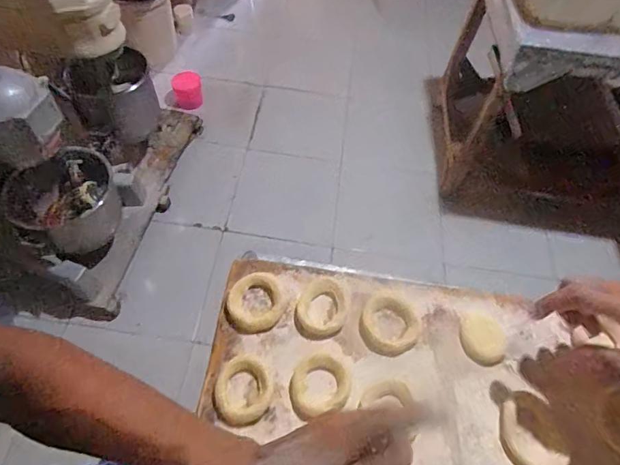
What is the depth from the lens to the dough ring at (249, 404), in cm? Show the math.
Edge pixels: (242, 355), (242, 427)
Real size parallel to the image plane ≈ 7.0 cm
Apparent size = 427 - 355 = 72 px
Focal length ≈ 430 px
Depth = focal length × real size / apparent size = 430 × 7.0 / 72 = 41.8 cm
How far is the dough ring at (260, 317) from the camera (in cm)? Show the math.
Edge pixels: (256, 272), (256, 333)
Real size parallel to the image plane ≈ 6.8 cm
Apparent size = 333 - 272 = 61 px
Depth = focal length × real size / apparent size = 430 × 6.8 / 61 = 47.9 cm
